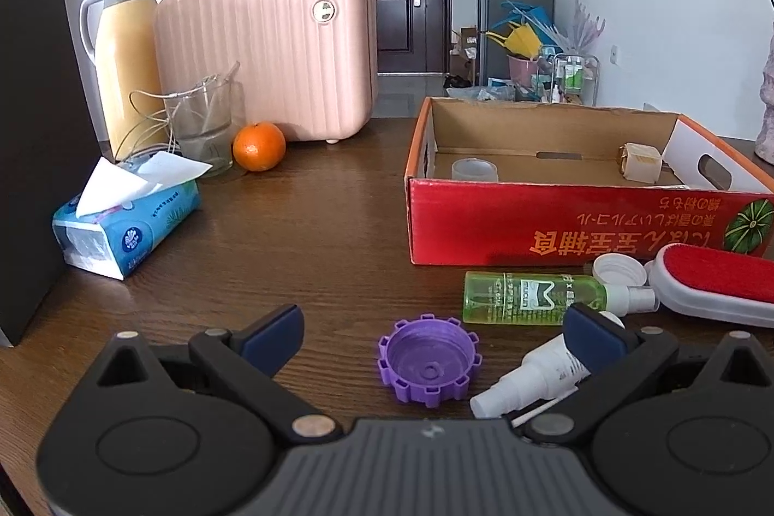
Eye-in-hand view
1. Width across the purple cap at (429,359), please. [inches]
Approximately 2.1 inches.
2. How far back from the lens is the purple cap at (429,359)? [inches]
Approximately 8.4 inches.
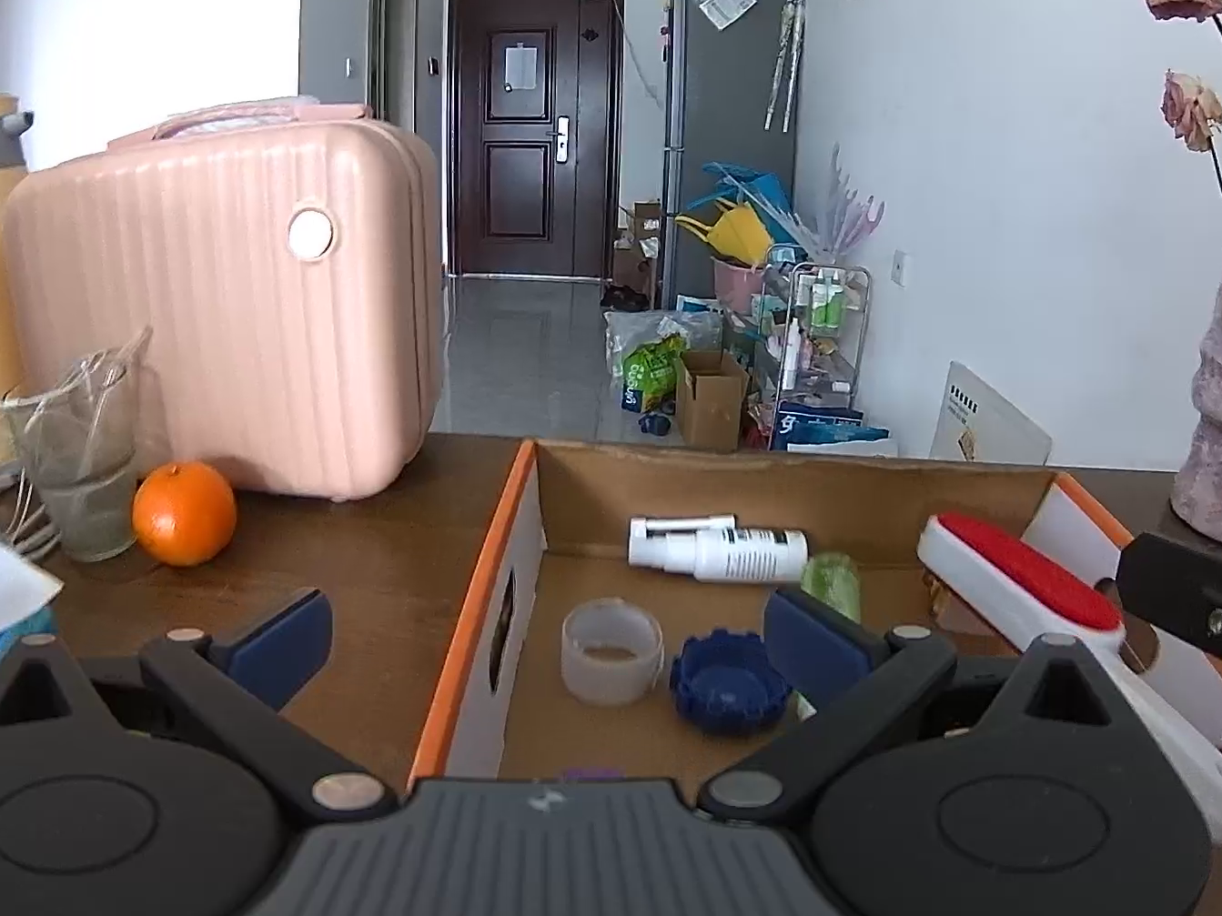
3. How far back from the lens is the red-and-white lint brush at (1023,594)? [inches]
Approximately 8.7 inches.
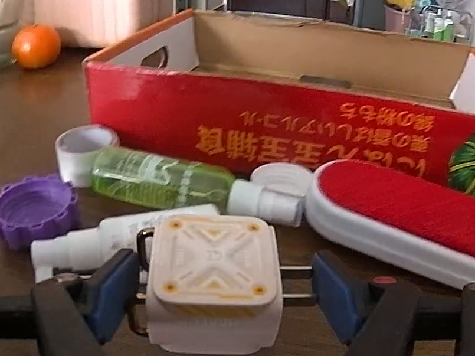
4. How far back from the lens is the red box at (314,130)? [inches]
Approximately 10.8 inches.
